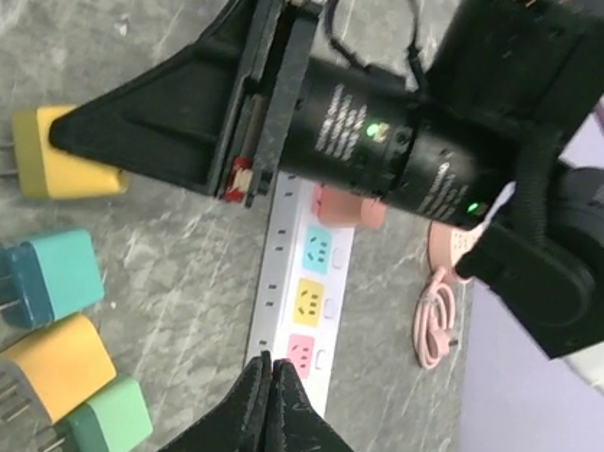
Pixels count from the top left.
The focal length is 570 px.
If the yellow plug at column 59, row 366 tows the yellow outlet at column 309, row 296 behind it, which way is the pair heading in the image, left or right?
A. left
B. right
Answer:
A. left
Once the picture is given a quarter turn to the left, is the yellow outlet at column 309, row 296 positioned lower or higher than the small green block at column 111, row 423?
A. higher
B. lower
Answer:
A. higher
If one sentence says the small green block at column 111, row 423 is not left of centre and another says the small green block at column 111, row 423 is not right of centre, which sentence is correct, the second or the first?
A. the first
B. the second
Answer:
B. the second
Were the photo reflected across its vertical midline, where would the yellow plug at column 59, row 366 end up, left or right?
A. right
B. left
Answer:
A. right
